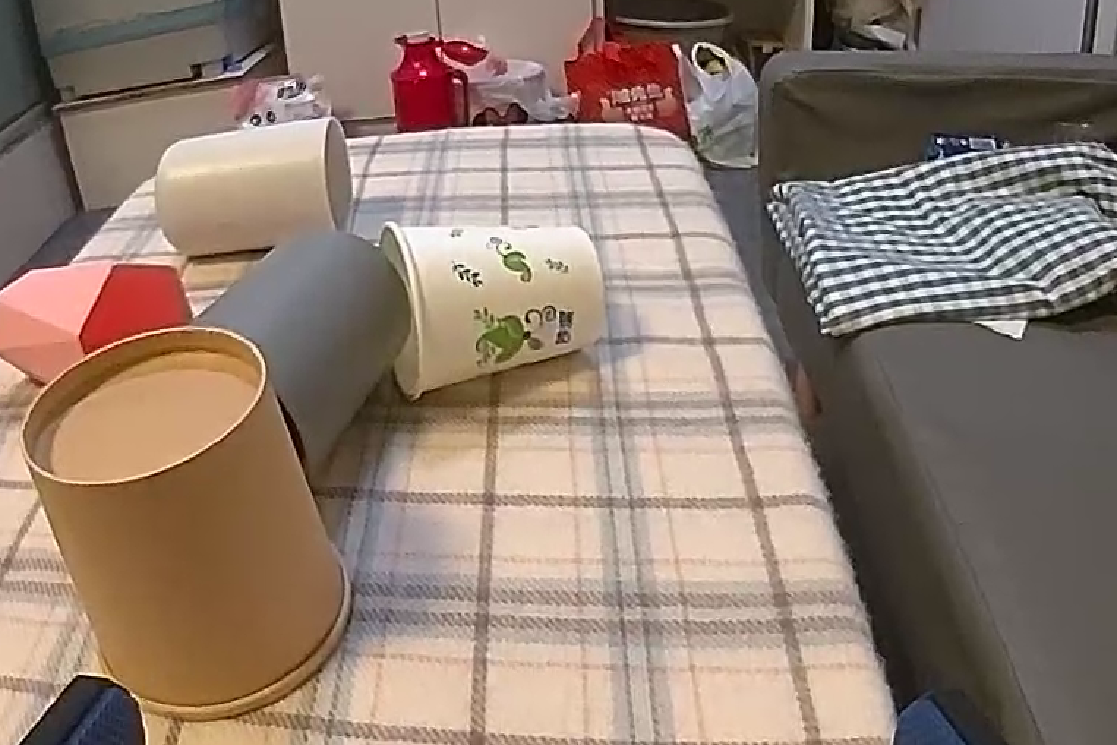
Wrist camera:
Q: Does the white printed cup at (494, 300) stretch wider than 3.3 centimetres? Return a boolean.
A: true
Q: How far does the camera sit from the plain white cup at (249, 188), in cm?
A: It's 45.4 centimetres away.
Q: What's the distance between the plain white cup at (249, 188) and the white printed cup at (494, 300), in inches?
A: Approximately 7.6 inches.
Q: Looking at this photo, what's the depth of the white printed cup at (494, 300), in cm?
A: 34.0 centimetres.
